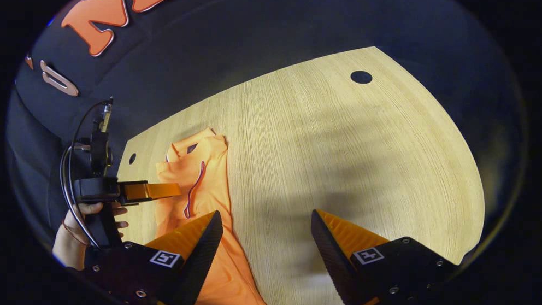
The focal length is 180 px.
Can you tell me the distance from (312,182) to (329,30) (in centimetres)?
40.7

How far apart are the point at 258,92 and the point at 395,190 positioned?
1.348 feet

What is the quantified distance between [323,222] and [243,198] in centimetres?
21.1

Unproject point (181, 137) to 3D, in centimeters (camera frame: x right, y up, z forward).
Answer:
(-27.2, 4.9, 48.0)

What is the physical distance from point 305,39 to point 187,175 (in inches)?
19.07

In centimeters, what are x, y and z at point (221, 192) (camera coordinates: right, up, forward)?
(-9.6, -9.1, 32.7)

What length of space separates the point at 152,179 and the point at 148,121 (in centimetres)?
29.2

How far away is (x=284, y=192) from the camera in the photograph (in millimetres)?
290

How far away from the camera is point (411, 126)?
25.1 centimetres

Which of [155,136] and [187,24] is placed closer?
[187,24]

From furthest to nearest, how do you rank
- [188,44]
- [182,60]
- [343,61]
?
[343,61]
[182,60]
[188,44]

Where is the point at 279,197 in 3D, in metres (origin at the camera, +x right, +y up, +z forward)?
(0.015, -0.087, 0.289)

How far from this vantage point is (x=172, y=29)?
249 mm

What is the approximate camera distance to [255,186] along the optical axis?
12.41 inches

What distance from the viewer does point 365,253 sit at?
0.07 metres

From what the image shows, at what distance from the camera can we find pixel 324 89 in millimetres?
367

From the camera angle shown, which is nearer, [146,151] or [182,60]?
[182,60]

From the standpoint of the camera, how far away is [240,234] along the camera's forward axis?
27.6cm

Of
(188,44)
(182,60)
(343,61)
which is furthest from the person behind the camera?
(343,61)

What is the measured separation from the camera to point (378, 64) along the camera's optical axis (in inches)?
13.45

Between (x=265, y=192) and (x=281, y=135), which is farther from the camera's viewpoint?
(x=281, y=135)

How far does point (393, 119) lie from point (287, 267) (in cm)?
34.7

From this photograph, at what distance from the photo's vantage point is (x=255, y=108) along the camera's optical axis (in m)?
0.42
